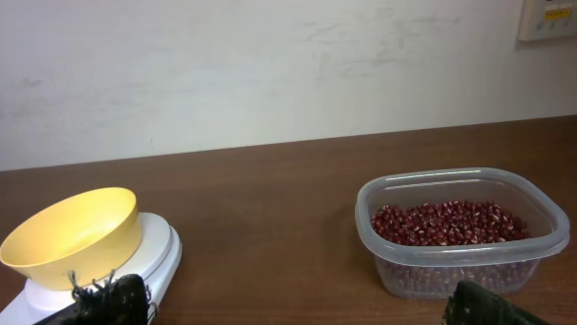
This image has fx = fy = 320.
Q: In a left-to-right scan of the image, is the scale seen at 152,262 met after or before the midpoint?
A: before
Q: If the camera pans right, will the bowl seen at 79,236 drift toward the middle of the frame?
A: no
